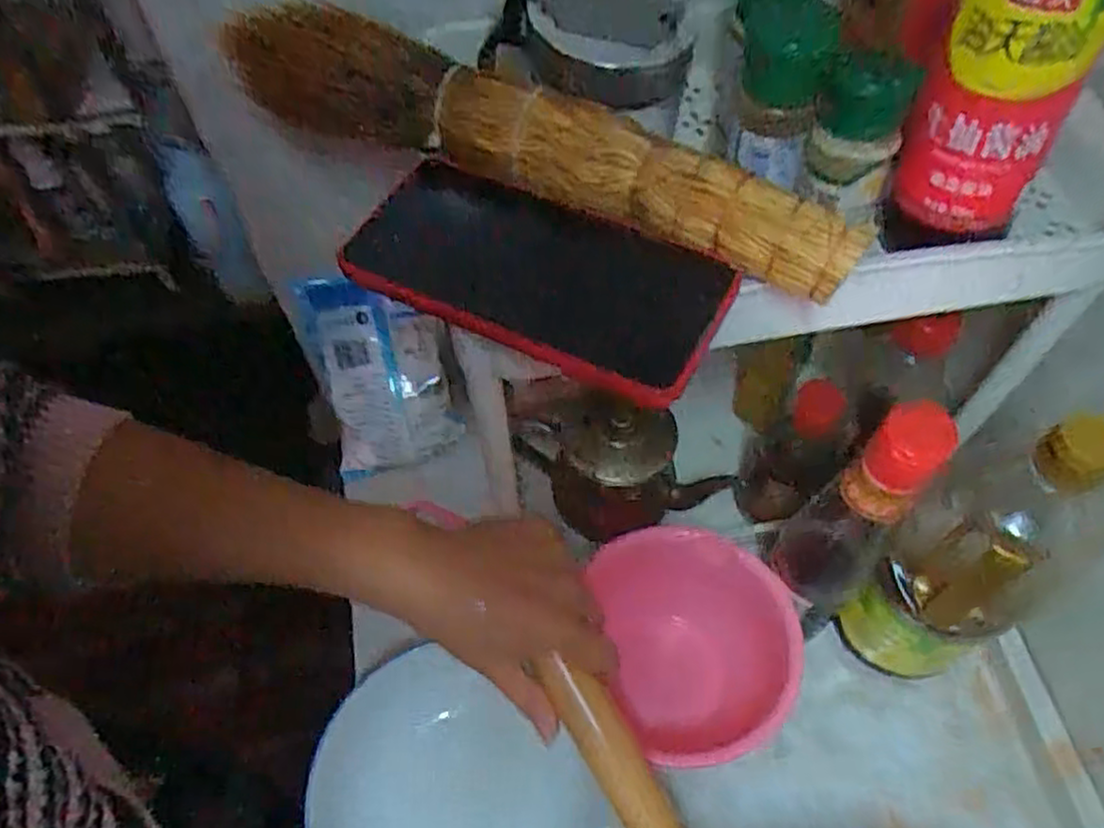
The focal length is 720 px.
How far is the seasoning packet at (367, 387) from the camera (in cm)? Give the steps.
Edges: (338, 276), (394, 469)
Real size across the line of sight ≈ 16.3 cm
Apparent size = sqrt((394 - 338)^2 + (469 - 276)^2) = 201 px
Distance from the camera = focal length * real size / apparent size = 720 * 16.3 / 201 = 58.4 cm
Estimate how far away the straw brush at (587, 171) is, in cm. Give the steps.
Edges: (220, 31), (867, 249)
Real size across the line of sight ≈ 30.3 cm
Apparent size = sqrt((867 - 220)^2 + (249 - 31)^2) = 683 px
Distance from the camera = focal length * real size / apparent size = 720 * 30.3 / 683 = 31.9 cm
